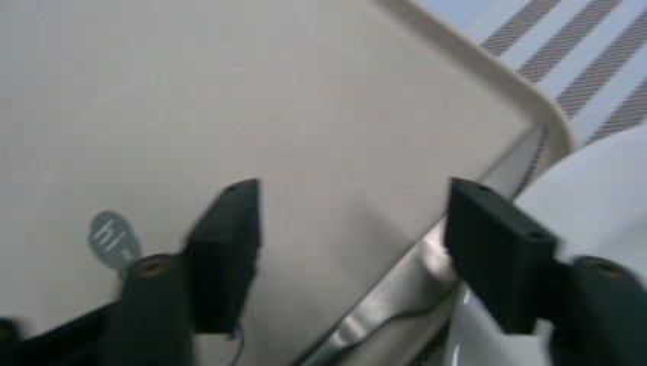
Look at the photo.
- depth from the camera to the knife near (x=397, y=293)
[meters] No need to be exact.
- Looks like 0.13 m.
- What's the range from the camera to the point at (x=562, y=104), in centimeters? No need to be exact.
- That's 15 cm.
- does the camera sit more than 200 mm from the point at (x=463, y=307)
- No.
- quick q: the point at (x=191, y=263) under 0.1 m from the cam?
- Yes.
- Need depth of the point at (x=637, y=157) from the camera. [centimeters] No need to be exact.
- Roughly 11 cm.
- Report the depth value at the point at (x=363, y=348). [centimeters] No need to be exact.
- 12 cm from the camera.
